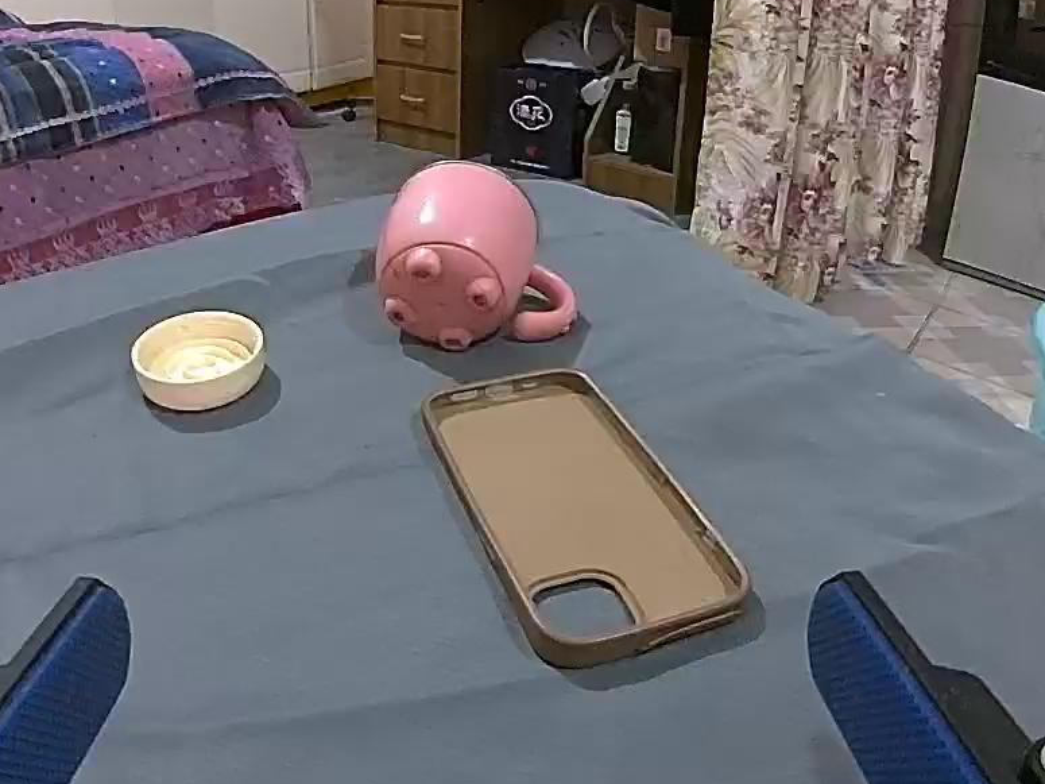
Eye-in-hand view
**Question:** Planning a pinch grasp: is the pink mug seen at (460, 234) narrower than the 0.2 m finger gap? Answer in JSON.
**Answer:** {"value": true}

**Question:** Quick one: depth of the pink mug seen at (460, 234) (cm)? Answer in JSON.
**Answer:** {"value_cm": 37.9}

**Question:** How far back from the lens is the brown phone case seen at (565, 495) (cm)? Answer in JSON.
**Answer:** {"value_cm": 30.0}

